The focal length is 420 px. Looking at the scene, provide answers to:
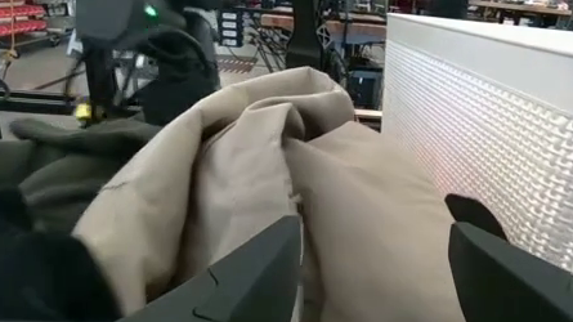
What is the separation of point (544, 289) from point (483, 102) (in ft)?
0.521

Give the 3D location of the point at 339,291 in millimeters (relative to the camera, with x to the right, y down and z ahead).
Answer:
(20, 48, 150)

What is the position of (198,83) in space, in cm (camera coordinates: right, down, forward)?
(-7.2, -6.5, 36.3)

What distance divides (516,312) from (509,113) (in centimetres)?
13.7

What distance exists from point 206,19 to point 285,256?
339 mm

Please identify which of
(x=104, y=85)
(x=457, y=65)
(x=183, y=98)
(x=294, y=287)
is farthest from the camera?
(x=104, y=85)

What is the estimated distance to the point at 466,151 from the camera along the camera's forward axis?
0.724ft

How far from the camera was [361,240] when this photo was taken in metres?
0.157

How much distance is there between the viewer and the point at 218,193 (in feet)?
0.576

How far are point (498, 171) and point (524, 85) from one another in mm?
43

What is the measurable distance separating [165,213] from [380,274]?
0.295 ft

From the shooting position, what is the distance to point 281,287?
0.087 metres

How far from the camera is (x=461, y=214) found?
199 millimetres

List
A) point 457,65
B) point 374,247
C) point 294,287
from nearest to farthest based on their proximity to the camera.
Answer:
1. point 294,287
2. point 374,247
3. point 457,65

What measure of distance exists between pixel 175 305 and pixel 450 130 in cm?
21.3

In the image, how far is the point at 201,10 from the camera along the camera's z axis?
384 millimetres

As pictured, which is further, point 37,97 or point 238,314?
point 37,97

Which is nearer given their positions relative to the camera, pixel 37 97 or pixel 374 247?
pixel 374 247

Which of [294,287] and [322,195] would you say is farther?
[322,195]

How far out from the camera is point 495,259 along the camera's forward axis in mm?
76

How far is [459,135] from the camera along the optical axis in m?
0.228

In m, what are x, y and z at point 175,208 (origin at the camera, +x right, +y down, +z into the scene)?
(-0.045, 0.020, 0.179)

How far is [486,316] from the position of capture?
3.16 inches
